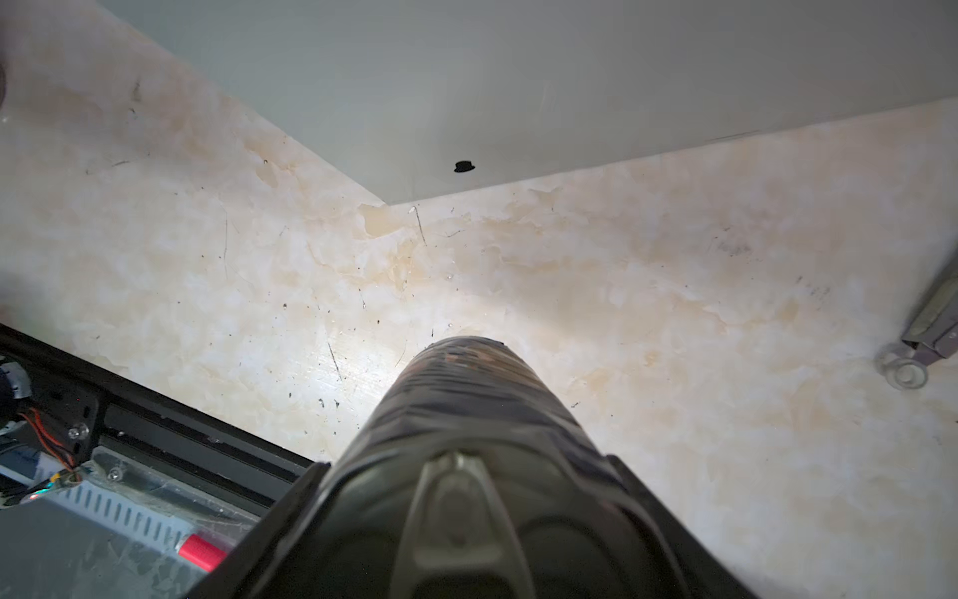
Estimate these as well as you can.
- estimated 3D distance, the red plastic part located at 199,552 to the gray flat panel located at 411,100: 406 millimetres
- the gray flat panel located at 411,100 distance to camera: 136 millimetres
